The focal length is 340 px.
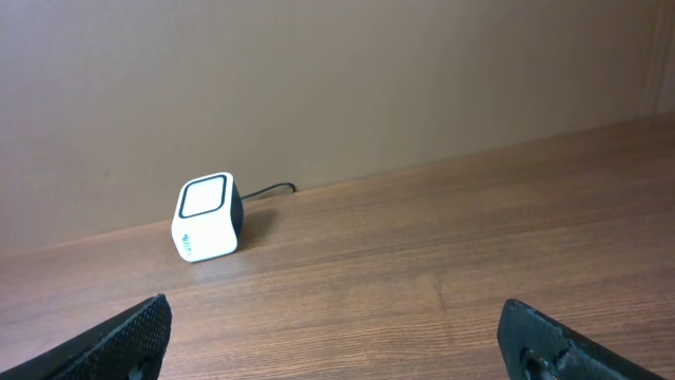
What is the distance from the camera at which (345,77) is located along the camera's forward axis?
0.552 m

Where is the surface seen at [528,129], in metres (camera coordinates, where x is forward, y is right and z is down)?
(0.586, 0.335, -0.102)

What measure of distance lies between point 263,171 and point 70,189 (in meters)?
0.376

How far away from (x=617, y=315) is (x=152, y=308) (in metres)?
0.341

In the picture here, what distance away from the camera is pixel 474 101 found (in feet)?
1.859

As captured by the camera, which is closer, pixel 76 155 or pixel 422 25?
pixel 422 25

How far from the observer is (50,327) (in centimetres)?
44.4

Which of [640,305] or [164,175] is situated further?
[164,175]

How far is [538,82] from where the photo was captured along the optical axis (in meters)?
0.551

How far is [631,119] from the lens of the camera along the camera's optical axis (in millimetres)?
576

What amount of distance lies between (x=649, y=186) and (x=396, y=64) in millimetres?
368

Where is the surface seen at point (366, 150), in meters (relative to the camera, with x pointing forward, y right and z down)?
(0.607, 0.057, -0.068)

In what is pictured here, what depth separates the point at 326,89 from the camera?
0.560 m

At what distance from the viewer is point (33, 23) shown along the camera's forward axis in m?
0.521

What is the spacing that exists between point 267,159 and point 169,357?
35.4 cm

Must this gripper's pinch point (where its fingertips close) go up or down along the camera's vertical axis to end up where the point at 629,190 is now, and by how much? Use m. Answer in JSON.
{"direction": "up", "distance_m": 0.033}

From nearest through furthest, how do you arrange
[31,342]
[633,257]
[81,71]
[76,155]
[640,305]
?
1. [640,305]
2. [633,257]
3. [31,342]
4. [81,71]
5. [76,155]

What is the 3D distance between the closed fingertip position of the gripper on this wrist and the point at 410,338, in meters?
0.239

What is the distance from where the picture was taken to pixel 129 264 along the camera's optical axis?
545 millimetres

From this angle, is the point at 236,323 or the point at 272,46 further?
the point at 272,46

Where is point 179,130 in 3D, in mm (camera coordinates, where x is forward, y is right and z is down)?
(595, -270, -102)

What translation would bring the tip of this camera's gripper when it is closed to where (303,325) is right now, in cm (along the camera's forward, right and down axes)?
(24.9, -3.1, 10.3)

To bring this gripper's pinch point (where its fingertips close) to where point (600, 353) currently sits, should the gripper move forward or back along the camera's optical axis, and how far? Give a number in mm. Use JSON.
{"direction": "back", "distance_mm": 31}

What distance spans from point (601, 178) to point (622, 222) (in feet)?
0.341

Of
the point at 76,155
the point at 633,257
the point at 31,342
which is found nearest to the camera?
the point at 633,257

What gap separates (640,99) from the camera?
560 millimetres

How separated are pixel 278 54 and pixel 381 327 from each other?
1.397 ft
